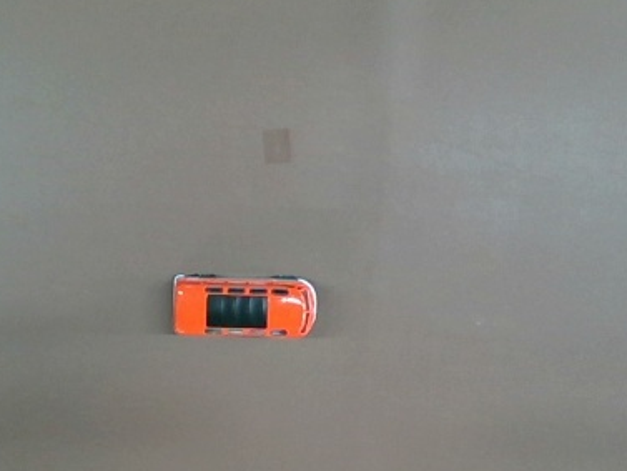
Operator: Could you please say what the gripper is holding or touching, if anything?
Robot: Nothing visible; no gripper is in view.
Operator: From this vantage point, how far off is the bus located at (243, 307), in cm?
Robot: Around 53.3 cm.
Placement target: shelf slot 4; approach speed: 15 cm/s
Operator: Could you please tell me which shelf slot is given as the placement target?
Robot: Shelf slot 4
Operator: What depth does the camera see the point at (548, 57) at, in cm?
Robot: About 59.1 cm.
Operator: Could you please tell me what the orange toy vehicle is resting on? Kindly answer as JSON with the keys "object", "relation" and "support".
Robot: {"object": "orange toy vehicle", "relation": "on", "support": "plain grey-brown surface"}
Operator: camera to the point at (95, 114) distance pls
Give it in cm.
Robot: About 55.8 cm.
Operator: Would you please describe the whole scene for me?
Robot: The view looks down on a plain, grey-brown surface that is mostly empty. An orange toy vehicle with a dark panel on its roof sits on it, and there is a small brownish rectangular patch elsewhere on the surface.
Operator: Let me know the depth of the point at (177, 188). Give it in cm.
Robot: Depth: 56.6 cm.
